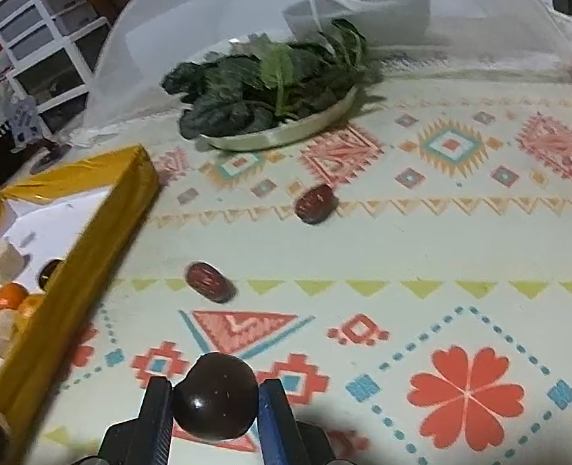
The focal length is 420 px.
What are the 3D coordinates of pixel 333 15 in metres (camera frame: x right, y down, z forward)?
(0.058, -0.227, 0.391)

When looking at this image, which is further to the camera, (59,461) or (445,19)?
(445,19)

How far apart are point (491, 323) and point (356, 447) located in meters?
0.090

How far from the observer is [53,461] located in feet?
0.587

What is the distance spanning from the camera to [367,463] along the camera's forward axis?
15.1 cm

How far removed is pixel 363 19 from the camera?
1.276 ft

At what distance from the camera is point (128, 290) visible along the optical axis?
0.907ft

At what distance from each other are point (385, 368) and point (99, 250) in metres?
0.216

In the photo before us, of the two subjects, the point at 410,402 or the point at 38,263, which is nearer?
the point at 410,402

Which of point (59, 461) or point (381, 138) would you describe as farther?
point (381, 138)

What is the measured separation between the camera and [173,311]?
249 millimetres

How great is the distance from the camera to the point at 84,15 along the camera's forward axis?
4.434 feet

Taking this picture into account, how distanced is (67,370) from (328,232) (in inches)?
7.58

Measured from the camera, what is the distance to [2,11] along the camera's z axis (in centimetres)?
117.7

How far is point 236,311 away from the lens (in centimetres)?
23.6

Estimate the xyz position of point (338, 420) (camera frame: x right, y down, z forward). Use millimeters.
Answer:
(26, 81, 170)

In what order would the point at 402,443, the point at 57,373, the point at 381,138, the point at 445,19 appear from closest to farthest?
the point at 402,443, the point at 57,373, the point at 381,138, the point at 445,19

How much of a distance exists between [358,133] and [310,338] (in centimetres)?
21.0

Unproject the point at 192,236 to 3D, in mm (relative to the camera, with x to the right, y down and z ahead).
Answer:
(-70, 2, 305)

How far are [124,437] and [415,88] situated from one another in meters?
0.412

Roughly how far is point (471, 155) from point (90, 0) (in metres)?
1.698

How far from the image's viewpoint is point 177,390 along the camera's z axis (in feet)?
0.369

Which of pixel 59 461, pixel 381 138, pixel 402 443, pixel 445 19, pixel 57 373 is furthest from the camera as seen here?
pixel 445 19
